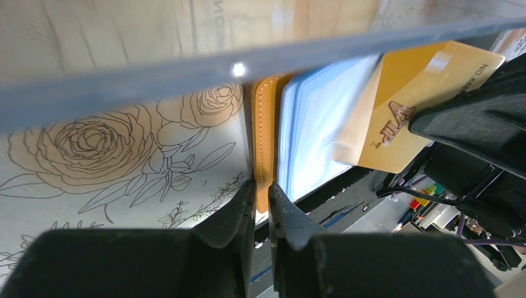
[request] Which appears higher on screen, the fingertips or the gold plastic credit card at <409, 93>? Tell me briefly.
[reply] The gold plastic credit card at <409, 93> is higher in the picture.
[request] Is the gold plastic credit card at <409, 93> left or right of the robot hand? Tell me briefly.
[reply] In this image, the gold plastic credit card at <409, 93> sits on the gripper's right.
